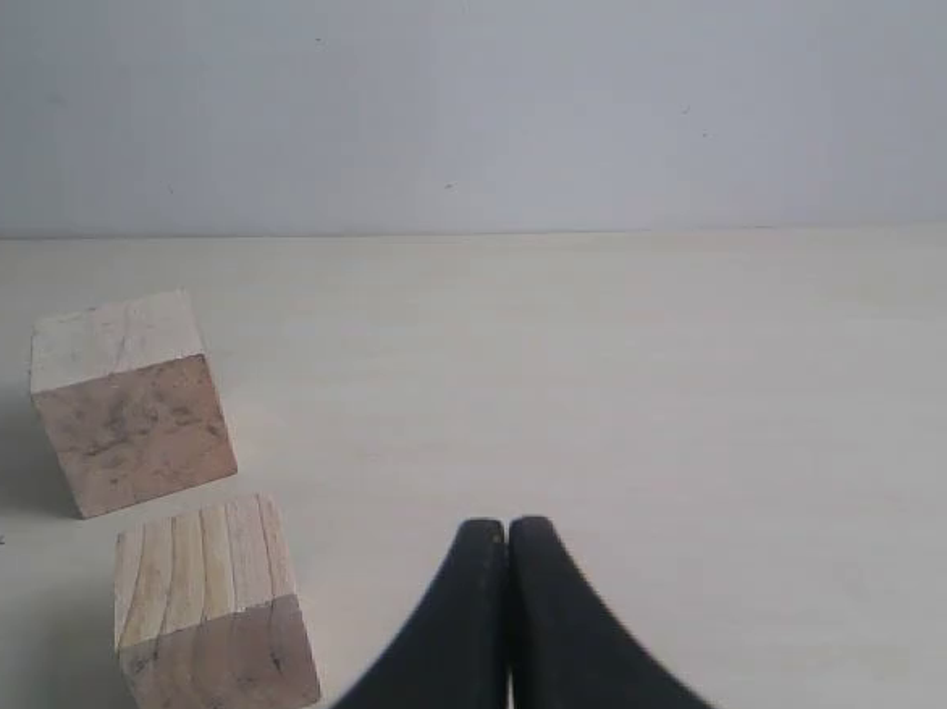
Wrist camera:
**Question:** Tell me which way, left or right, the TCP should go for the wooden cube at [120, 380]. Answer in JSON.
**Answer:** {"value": "left"}

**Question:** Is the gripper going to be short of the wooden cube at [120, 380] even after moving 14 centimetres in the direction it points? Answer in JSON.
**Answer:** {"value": true}

